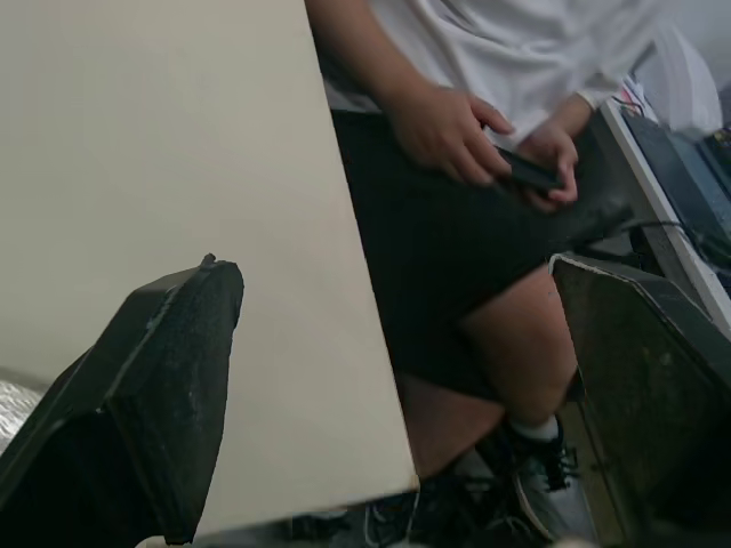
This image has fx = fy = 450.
Prompt: Camera distance of the seated person seen at (457, 91)?
Response: 481 mm

Prompt: Looking at this photo, what's the depth of the spot at pixel (628, 364)?
Response: 73 mm

Prompt: Find which of the spot at pixel (345, 91) and the spot at pixel (193, 338) lies farther from the camera.
Response: The spot at pixel (345, 91)

